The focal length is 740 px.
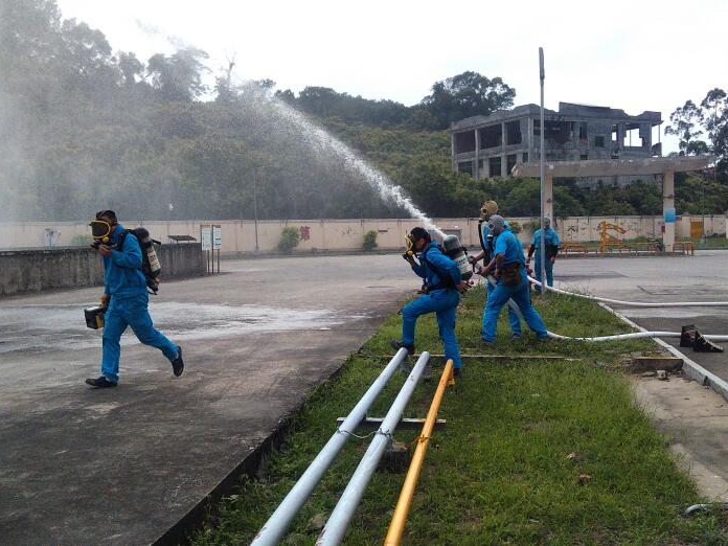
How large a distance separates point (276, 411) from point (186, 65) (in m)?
78.4

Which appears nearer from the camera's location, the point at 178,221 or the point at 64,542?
the point at 64,542

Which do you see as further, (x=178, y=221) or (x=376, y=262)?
(x=178, y=221)

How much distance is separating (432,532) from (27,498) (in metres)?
2.33

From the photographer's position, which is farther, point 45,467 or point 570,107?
point 570,107

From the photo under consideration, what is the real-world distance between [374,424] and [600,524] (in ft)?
6.54

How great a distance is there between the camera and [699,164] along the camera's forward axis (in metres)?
32.6

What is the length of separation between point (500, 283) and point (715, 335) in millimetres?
3155

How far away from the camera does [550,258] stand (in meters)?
15.5

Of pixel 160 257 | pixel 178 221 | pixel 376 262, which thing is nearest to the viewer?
pixel 160 257

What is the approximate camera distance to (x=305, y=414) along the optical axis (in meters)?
6.14

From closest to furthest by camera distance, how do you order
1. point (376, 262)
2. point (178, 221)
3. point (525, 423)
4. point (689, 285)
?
1. point (525, 423)
2. point (689, 285)
3. point (376, 262)
4. point (178, 221)

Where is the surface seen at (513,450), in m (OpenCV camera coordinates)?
(1.01, 1.20, 5.00)

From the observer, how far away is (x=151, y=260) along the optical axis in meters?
7.52

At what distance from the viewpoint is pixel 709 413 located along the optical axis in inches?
242

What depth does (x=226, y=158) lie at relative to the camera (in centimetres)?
6293

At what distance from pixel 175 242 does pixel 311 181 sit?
33.7m

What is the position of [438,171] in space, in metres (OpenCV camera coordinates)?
(6.05, -8.26, 59.75)

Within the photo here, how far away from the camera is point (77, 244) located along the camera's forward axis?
121ft

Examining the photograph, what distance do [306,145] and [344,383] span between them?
63910 mm

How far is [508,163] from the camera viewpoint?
65.4m

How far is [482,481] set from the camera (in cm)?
449

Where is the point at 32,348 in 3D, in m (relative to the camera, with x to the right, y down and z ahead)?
(-4.51, 1.03, 10.02)
